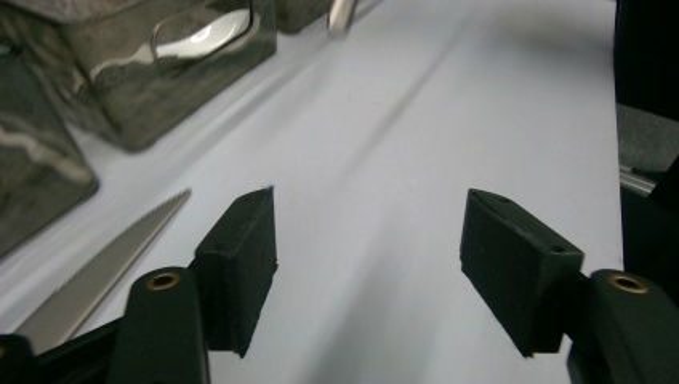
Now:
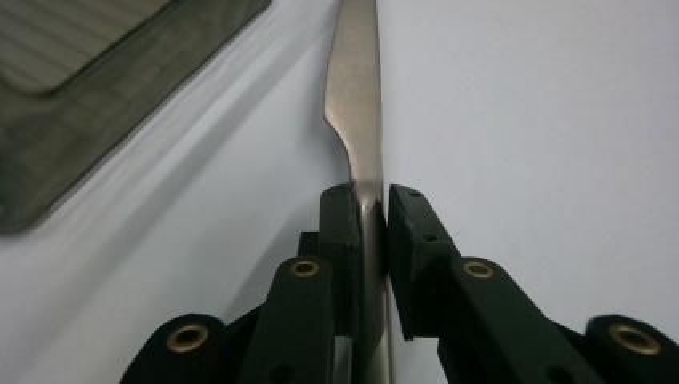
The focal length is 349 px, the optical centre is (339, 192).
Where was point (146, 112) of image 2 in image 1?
out of view
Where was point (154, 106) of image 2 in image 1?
out of view
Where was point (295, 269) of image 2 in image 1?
on the gripper
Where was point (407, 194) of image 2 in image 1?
on the gripper
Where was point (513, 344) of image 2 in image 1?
on the gripper
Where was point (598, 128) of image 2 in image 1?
[383, 329]
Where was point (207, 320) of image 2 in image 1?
on the gripper
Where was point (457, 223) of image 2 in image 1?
out of view
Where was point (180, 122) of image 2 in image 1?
out of view
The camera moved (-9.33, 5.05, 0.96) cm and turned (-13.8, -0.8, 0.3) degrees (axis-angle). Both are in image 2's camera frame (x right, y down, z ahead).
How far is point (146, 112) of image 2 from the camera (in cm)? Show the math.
Same point in image 1: out of view, so can't triangulate
Depth ≈ 13.3 cm
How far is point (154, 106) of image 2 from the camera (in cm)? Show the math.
Same point in image 1: out of view, so can't triangulate
Depth ≈ 13.5 cm
